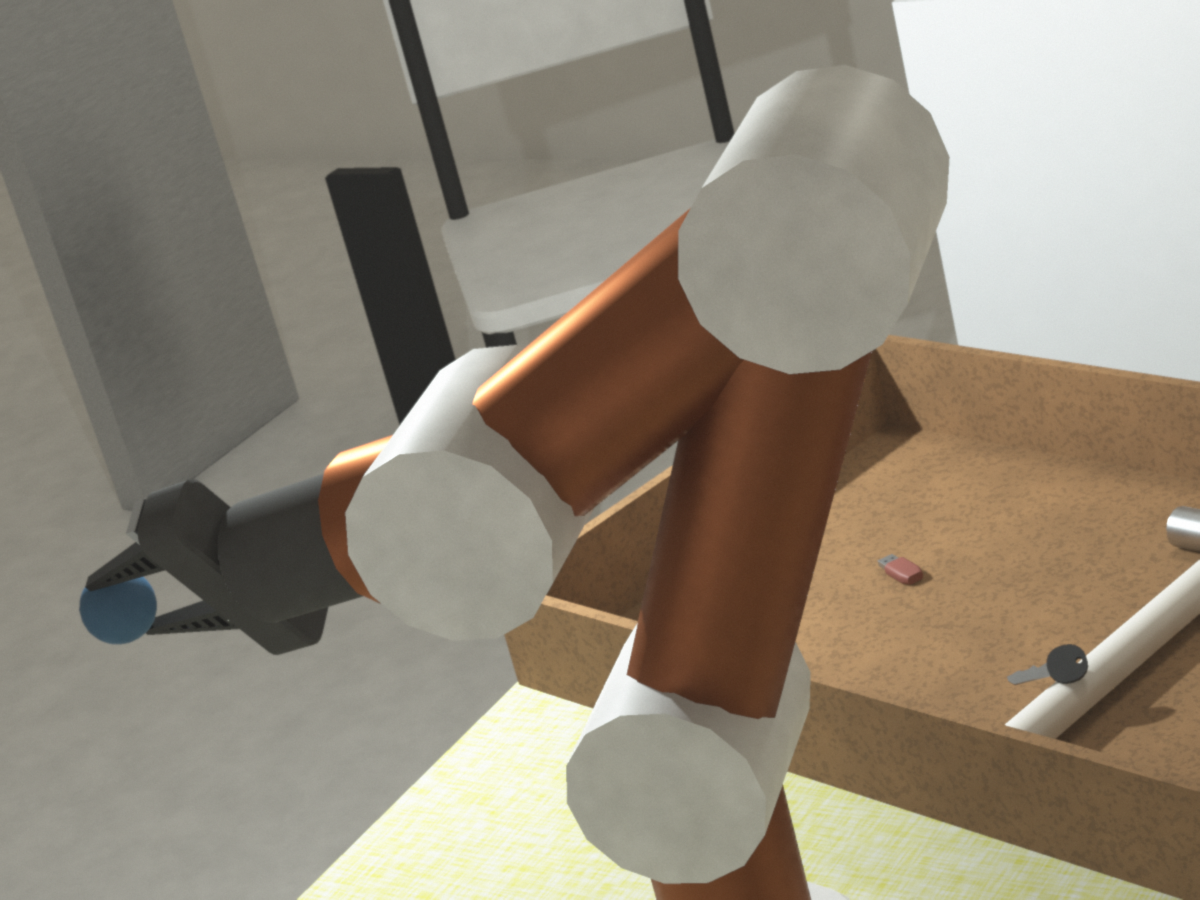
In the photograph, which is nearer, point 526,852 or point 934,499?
point 526,852

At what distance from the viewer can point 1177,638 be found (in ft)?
4.977

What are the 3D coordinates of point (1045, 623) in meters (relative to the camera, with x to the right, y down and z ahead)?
(0.282, 0.110, 1.569)

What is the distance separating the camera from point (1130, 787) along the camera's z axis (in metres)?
1.285

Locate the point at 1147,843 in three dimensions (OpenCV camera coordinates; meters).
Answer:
(0.286, 0.206, 1.296)

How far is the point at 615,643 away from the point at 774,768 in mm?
381

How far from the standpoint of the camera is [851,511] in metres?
1.767

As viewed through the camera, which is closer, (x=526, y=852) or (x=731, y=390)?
(x=731, y=390)

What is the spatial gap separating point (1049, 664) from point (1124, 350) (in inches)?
28.01

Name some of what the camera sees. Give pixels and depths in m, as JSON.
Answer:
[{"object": "ball", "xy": [119, 611], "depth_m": 1.272}]

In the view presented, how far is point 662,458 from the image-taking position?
3628 mm

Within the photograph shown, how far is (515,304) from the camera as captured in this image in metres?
3.031

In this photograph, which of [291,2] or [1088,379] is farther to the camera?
[291,2]

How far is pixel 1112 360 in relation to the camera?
212.6cm

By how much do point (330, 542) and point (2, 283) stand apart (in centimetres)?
413.7

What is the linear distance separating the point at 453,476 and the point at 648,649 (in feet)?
0.469

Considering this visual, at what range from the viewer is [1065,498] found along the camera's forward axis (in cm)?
170.9

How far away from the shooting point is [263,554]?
3.937 ft
